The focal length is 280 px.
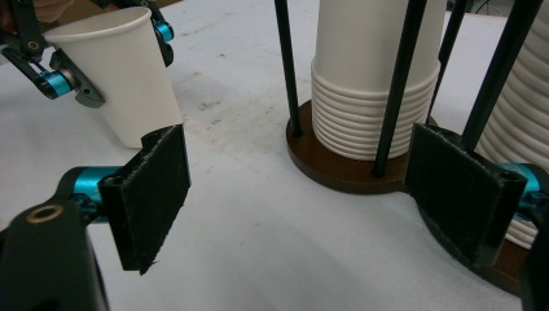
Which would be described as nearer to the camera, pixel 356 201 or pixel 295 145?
pixel 356 201

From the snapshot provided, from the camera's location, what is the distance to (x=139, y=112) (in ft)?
0.693

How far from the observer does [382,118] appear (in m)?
0.156

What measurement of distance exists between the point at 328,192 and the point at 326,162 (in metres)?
0.019

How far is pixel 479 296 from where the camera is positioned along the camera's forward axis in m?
0.126

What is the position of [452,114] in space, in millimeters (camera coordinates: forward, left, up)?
(219, -140, 32)

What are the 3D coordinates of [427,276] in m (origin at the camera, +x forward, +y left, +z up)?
(0.134, -0.074, -0.058)

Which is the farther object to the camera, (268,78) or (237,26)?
(237,26)

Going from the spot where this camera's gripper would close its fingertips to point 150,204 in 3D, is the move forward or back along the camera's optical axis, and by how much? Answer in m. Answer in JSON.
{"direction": "back", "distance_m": 0.036}

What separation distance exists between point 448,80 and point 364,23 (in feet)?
0.554

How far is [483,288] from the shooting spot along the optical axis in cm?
12.8

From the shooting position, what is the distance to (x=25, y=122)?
0.963 ft

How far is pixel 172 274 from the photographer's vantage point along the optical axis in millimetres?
151

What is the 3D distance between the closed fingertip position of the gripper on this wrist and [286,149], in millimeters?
101

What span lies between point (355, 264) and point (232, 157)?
11.5 centimetres

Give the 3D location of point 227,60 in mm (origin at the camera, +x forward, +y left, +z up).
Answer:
(345, 58, 116)

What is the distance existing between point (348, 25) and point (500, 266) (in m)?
0.130

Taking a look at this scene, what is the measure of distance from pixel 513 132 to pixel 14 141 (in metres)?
0.377

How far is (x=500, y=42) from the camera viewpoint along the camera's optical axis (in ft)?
0.308

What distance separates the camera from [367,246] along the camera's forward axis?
0.489 ft

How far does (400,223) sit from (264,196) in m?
0.082

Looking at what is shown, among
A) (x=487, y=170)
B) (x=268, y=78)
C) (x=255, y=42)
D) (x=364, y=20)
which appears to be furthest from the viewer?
(x=255, y=42)

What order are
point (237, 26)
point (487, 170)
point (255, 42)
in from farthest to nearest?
1. point (237, 26)
2. point (255, 42)
3. point (487, 170)

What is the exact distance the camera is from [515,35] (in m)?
0.089

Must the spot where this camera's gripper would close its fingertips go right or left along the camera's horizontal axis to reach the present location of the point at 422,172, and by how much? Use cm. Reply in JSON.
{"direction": "right", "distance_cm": 4.2}

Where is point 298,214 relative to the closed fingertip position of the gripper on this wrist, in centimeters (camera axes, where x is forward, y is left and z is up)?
(5.7, -0.6, -2.9)

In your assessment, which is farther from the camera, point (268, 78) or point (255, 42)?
point (255, 42)
